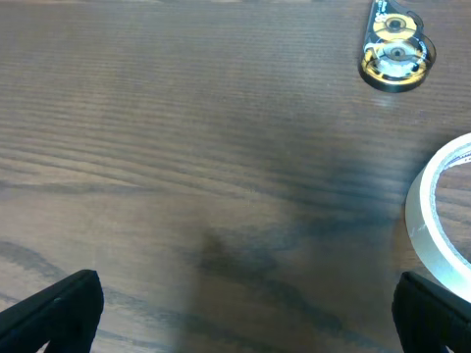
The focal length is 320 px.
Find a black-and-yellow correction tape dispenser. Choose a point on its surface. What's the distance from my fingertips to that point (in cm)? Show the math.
Where the fingertips would meet: pixel (242, 289), depth ≈ 9.5 cm
Black-and-yellow correction tape dispenser: pixel (397, 58), depth ≈ 21.2 cm
Forward = object depth - fingertip depth = 21.2 - 9.5 = 11.7 cm
Right of the fingertips ≈ 10.3 cm
Down from the fingertips ≈ -11.3 cm
Straight-line distance = √(forward² + right² + down²) = √(11.7² + 10.3² + (-11.3)²) = 19.3 cm
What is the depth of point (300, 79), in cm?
22.9
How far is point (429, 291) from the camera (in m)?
0.079
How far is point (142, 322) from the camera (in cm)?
17.2
